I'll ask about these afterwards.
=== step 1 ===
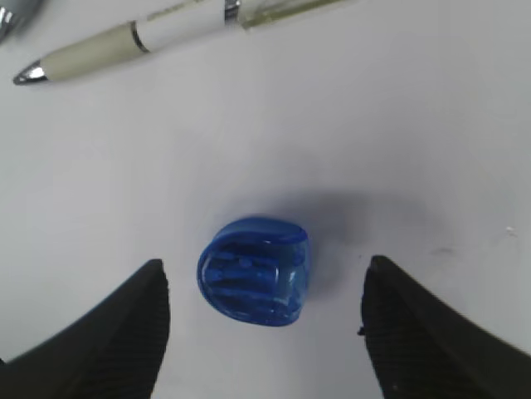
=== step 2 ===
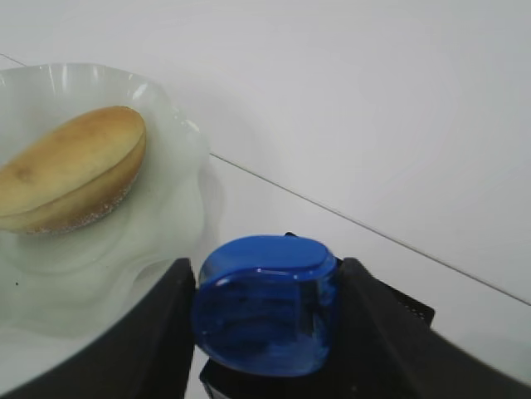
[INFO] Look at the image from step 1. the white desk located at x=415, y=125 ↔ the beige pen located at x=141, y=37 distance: 4 inches
